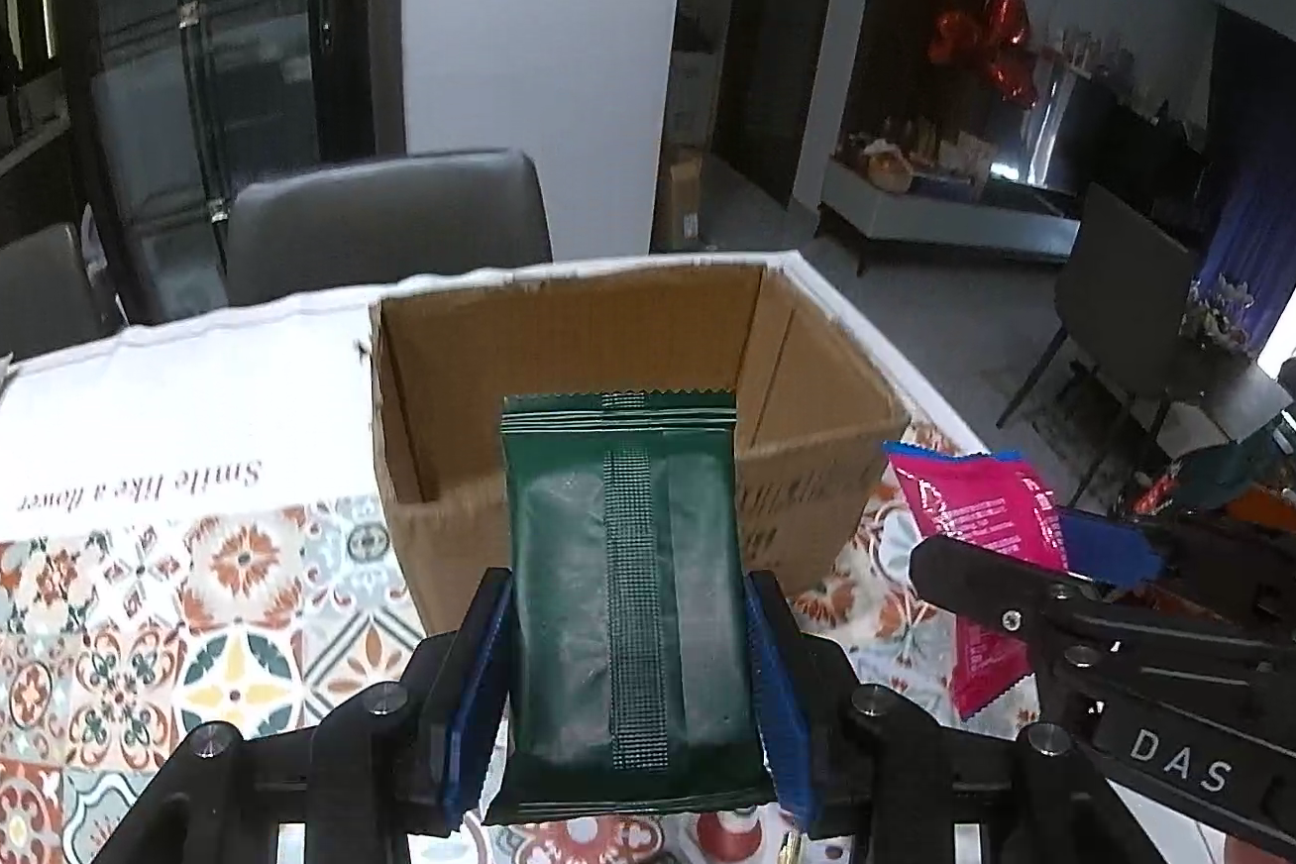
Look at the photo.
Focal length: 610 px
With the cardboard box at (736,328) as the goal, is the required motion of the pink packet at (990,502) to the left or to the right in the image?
left
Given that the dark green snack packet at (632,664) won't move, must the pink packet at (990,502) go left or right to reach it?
left
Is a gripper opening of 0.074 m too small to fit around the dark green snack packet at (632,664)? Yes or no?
no
